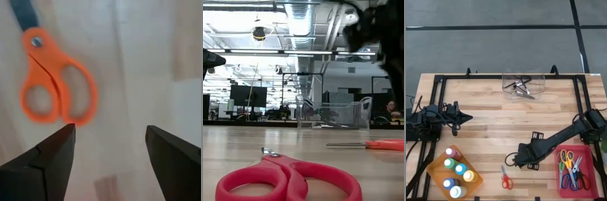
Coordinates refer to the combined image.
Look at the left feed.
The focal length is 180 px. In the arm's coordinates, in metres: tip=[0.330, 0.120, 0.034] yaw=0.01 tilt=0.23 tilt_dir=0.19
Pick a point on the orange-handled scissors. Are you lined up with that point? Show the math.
Orange-handled scissors: pixel (57, 91)
Spot straight below the gripper: (95, 108)
Offset right in the picture ~ -0.030 m
Offset up in the picture ~ 0.017 m
Picture right, in the arm's axes = (cos(yaw), sin(yaw)) = (cos(0.01), sin(0.01)) = (1.000, 0.010)
Picture up, in the arm's axes = (-sin(yaw), cos(yaw)) = (-0.010, 1.000)
Move = offset right * picture right + offset up * picture up = -0.030 * (1.000, 0.010) + 0.017 * (-0.010, 1.000) = (-0.030, 0.017) m
Goal = tip + move = (0.330, 0.120) + (-0.030, 0.017) = (0.300, 0.137) m
Length of the move = sqrt((-0.030)**2 + 0.017**2) = 0.034 m
Lined up (within 0.02 m)? 0.034 >= 0.02, so no
